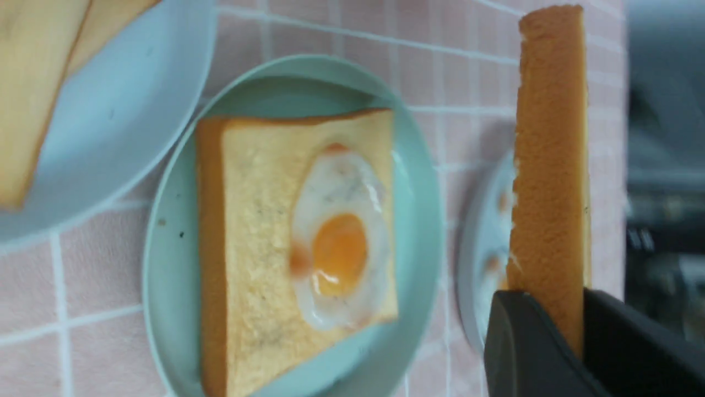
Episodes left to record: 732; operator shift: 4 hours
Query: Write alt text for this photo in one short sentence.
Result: A robot gripper holds a slice of bread beside a plate of toast topped with a fried egg.
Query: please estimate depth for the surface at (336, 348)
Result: 0.274 m
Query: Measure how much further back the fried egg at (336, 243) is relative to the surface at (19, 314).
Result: 0.061 m
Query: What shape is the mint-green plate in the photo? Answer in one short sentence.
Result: The mint-green plate is round.
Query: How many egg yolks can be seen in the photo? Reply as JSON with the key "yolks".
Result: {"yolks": 1}
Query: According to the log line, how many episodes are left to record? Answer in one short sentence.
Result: There are 732 episodes left to record.
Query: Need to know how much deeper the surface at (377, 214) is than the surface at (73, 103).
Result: 0.077 m
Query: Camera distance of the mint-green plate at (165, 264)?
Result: 0.194 m
